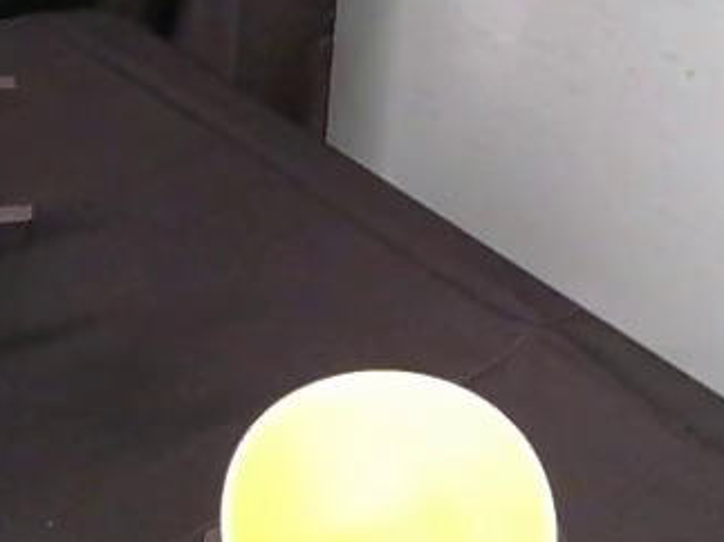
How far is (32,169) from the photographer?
582 mm

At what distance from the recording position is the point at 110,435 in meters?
0.394

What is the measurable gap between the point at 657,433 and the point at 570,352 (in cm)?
6.4

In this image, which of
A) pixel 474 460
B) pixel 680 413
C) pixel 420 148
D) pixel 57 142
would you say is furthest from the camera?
pixel 420 148

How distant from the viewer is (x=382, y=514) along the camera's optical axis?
0.592 ft

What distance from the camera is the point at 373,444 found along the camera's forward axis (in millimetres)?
174

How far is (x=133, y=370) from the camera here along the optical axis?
431 millimetres

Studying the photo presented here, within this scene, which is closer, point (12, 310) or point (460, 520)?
point (460, 520)

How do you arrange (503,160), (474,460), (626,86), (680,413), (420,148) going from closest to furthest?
(474,460) < (680,413) < (626,86) < (503,160) < (420,148)

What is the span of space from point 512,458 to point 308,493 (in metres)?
0.041

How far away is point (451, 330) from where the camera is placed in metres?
0.479

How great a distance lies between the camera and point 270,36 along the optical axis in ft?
2.906

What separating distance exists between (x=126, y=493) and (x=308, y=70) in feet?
1.886

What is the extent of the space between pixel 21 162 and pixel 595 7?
47.6 centimetres

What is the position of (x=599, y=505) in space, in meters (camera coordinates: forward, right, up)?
(0.386, 0.103, -0.102)

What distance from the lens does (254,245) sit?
529 mm

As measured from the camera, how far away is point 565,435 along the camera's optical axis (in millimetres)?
420

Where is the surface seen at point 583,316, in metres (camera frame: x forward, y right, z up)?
(0.496, 0.123, -0.026)

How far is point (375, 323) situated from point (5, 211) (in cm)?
20.4

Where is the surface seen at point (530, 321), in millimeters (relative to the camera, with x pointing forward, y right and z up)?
(489, 92, -28)

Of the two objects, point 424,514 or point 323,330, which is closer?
point 424,514

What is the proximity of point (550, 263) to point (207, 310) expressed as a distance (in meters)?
0.481
